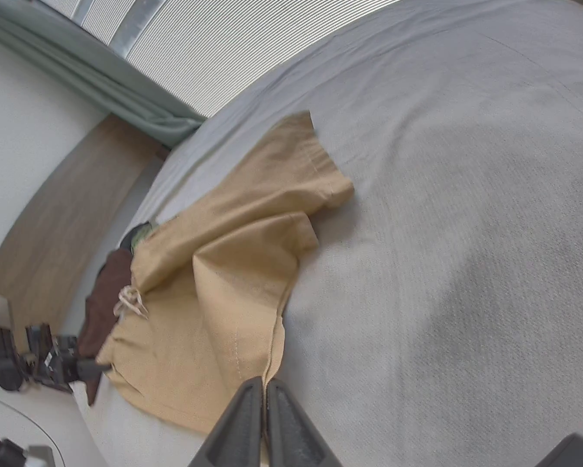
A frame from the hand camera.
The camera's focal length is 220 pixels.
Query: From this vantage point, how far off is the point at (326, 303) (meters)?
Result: 0.167
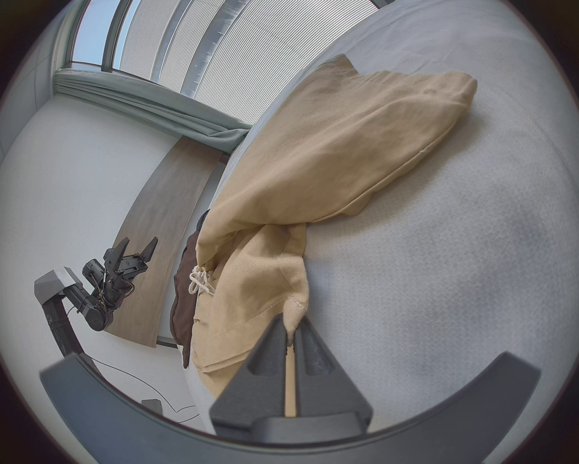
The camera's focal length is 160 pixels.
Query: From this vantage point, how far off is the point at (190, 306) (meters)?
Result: 0.353
